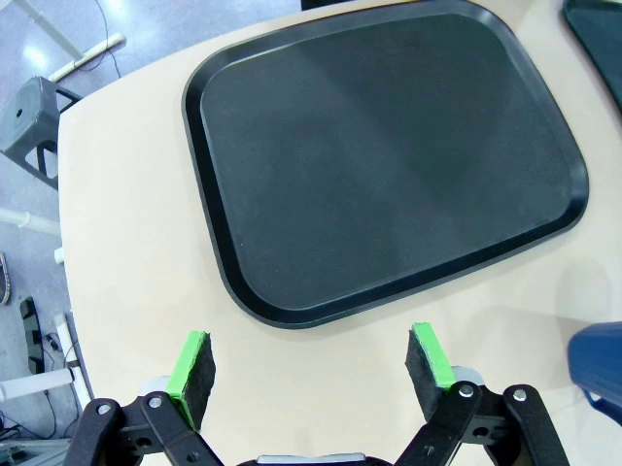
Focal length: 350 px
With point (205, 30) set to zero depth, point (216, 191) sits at -104.6 cm.
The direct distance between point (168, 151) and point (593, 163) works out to 41.9 cm.
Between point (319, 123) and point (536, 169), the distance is 20.2 cm.
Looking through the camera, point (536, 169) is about 26.9 cm away.
